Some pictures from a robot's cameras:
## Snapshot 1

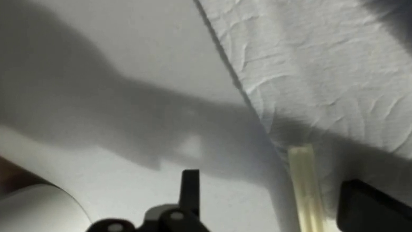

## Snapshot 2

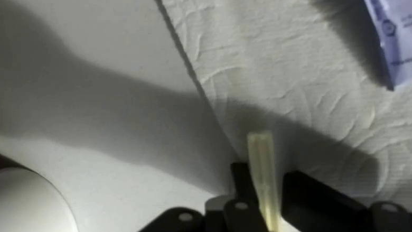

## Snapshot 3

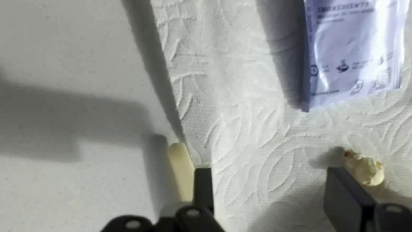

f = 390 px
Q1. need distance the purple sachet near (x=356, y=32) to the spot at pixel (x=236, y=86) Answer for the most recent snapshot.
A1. 6.9 cm

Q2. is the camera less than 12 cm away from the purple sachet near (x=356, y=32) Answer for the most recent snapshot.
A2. no

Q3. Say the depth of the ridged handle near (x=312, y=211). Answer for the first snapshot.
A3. 16.5 cm

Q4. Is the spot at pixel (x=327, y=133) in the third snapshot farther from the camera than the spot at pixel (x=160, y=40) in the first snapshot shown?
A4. yes

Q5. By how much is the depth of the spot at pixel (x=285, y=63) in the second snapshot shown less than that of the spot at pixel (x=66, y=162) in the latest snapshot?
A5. 3.4 cm

